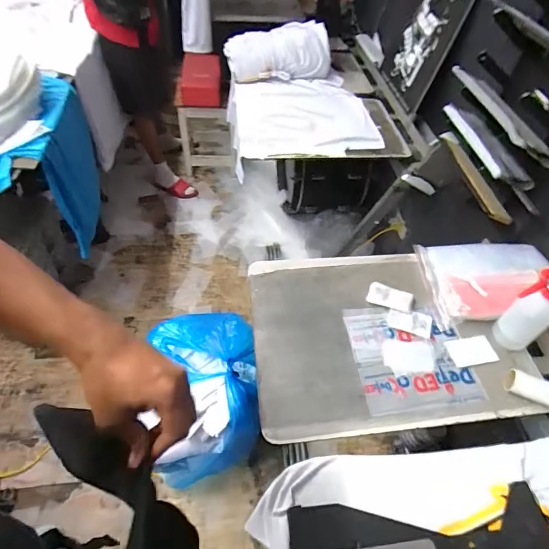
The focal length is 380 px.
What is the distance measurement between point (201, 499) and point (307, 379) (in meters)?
0.848

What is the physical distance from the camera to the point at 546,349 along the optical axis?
0.779 meters

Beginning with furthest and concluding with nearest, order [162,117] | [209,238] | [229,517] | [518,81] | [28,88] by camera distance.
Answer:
[162,117] → [209,238] → [229,517] → [28,88] → [518,81]

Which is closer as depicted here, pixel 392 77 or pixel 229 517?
pixel 229 517

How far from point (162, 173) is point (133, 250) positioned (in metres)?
0.609

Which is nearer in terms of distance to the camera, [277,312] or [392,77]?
[277,312]

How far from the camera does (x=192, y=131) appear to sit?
2395 millimetres

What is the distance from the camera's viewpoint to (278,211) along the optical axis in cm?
219.9

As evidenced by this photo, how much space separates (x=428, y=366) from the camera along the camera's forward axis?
0.735 metres

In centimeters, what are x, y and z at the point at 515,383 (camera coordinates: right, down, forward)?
(45.0, 20.2, 69.0)

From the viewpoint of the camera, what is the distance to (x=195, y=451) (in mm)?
1237

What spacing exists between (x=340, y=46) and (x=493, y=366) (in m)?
1.762

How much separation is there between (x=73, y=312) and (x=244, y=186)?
203.8 cm

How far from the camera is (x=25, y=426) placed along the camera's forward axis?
4.582 feet

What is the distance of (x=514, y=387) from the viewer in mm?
690

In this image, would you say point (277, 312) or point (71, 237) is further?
point (71, 237)

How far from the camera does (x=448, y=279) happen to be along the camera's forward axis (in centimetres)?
81.5

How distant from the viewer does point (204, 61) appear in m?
1.924

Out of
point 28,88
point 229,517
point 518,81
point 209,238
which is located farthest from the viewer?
point 209,238

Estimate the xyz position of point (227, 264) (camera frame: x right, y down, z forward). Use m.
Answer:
(-0.238, -0.052, 1.956)

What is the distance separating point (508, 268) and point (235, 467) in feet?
3.470

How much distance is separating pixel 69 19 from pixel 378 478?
1.898 m

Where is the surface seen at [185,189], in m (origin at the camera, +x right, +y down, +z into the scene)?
(-0.532, -0.509, 2.277)
